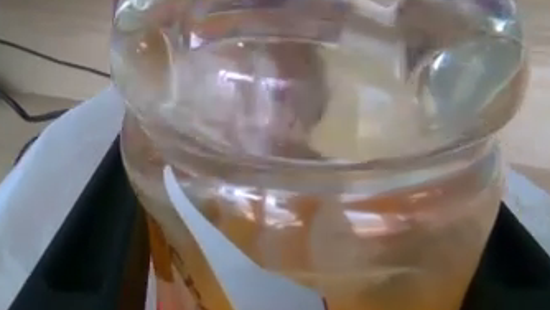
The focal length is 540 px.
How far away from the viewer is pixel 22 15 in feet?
1.850

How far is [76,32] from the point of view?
0.555 metres

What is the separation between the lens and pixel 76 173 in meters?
0.223

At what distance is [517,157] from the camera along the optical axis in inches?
18.10

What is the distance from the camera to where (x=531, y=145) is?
455 mm

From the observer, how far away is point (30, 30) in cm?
56.9

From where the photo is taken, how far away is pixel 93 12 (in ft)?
1.771

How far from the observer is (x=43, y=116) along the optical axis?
546mm

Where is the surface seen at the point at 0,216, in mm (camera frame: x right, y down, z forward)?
(-100, 23, 191)

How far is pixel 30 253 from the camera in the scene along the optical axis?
0.201 metres
